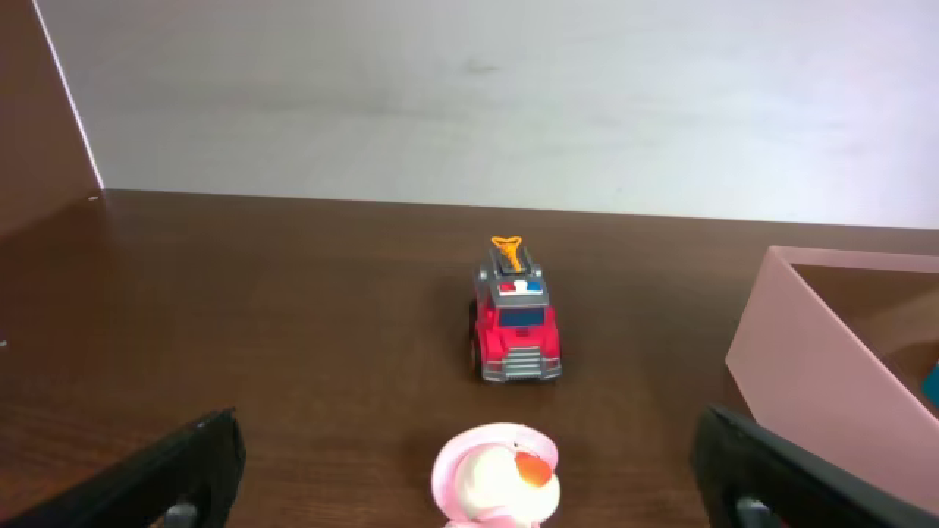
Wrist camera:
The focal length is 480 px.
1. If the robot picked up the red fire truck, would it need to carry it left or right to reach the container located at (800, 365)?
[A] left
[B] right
B
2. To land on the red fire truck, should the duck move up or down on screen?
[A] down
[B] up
B
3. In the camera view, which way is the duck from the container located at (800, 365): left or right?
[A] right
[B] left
B
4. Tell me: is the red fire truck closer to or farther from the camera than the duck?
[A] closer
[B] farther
B
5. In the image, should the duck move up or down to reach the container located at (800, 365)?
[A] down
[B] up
B
